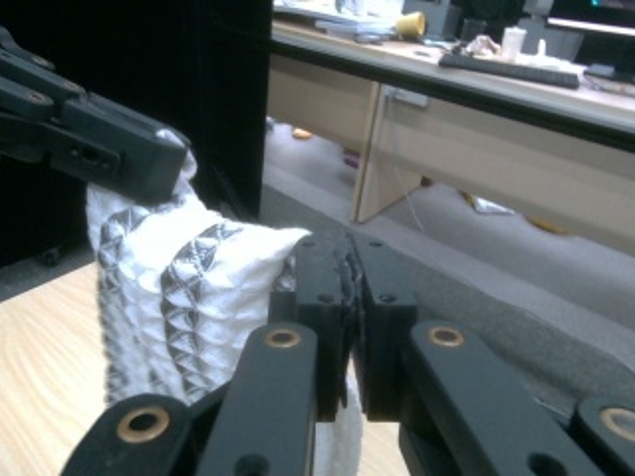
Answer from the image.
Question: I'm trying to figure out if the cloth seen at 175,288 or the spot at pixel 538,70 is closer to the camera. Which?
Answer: the cloth seen at 175,288

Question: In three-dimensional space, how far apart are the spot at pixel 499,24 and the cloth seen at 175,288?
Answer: 200 cm

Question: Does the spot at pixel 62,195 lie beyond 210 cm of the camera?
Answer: no

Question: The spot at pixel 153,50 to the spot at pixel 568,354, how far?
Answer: 162 cm

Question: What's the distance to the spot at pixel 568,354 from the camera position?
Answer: 141 cm

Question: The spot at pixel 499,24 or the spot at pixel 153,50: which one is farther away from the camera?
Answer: the spot at pixel 499,24

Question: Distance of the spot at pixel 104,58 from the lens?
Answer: 121 cm

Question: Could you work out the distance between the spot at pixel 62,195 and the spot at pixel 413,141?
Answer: 123 cm

